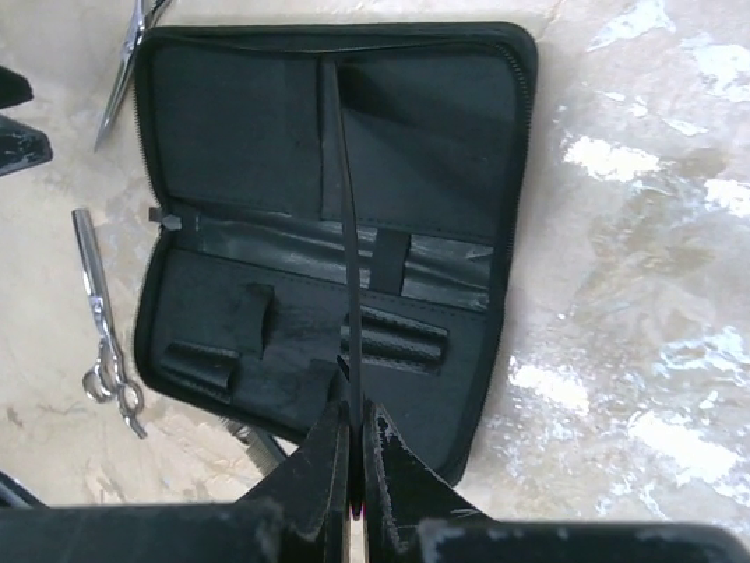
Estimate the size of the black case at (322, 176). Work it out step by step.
Real size: about 21.1 cm
Endpoints: (289, 437), (341, 27)
Size in the image = sqrt((341 - 289)^2 + (437 - 27)^2) = 413 px
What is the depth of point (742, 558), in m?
0.032
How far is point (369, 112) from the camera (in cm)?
25.7
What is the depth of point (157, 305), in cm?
35.3
